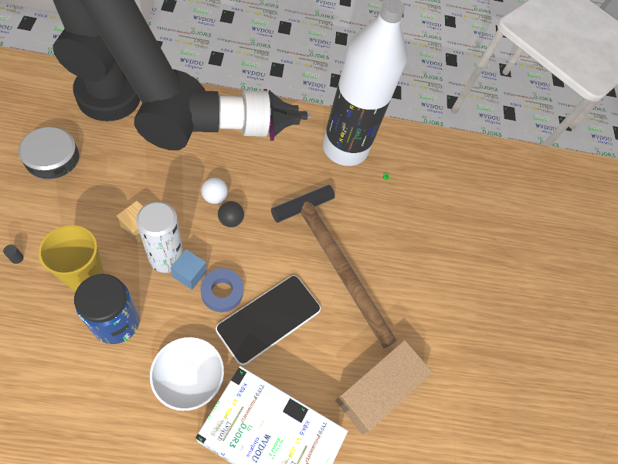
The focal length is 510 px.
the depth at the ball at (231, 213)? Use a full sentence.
The estimated depth of the ball at (231, 213) from the camera is 31.9 in.
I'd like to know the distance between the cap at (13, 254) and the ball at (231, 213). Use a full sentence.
distance from the cap at (13, 254) to the ball at (231, 213) is roughly 12.5 in
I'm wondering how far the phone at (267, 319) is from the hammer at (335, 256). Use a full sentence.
Between the hammer at (335, 256) and the phone at (267, 319), the distance is 5.8 in.
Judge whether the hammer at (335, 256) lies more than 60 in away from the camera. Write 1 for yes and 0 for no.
0
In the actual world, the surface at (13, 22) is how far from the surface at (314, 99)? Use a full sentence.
distance from the surface at (13, 22) to the surface at (314, 99) is roughly 49.1 in
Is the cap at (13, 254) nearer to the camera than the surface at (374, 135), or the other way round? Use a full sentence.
From the camera's viewpoint, the closer of the surface at (374, 135) and the cap at (13, 254) is the cap at (13, 254).
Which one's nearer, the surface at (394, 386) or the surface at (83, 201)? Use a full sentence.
In the comparison between the surface at (394, 386) and the surface at (83, 201), the closer to the camera is the surface at (394, 386).
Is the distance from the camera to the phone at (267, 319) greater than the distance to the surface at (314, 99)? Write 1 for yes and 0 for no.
0
